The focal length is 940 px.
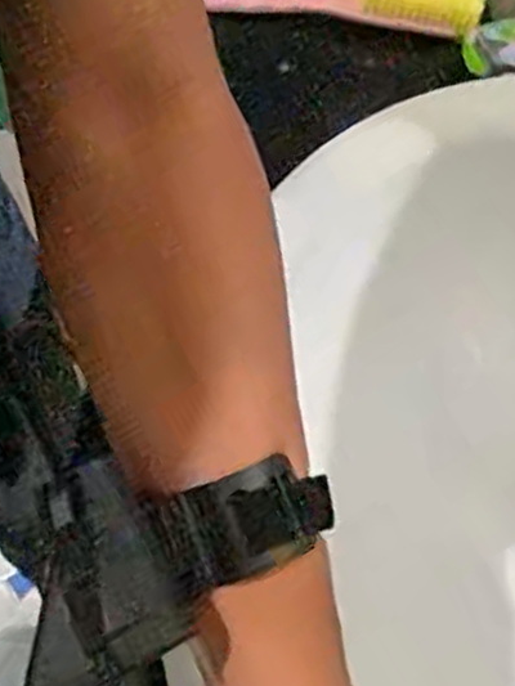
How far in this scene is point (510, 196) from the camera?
621mm

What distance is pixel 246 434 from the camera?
1.144ft

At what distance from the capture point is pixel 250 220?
353mm

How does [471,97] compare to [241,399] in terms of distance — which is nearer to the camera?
[241,399]

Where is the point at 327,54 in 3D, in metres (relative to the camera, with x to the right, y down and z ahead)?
(0.050, -0.204, 0.650)

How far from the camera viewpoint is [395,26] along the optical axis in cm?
64.2

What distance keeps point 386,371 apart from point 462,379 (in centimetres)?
5.1

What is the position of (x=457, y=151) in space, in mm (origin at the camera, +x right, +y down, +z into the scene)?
(138, -132, 631)

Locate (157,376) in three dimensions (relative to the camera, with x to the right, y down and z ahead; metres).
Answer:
(-0.037, 0.012, 0.350)

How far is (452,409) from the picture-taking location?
0.623 metres

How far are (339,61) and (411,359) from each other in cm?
21.6

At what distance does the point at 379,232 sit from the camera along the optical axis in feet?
2.122

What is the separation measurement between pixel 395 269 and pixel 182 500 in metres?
0.342

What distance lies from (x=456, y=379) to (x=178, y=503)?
32.7 cm

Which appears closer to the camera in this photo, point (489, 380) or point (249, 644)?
point (249, 644)

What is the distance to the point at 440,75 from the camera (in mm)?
635

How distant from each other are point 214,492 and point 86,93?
0.495 feet

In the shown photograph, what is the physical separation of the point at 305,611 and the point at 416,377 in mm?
313

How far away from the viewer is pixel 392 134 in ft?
2.109

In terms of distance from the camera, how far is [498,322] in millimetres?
621

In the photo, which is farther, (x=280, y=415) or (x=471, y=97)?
(x=471, y=97)
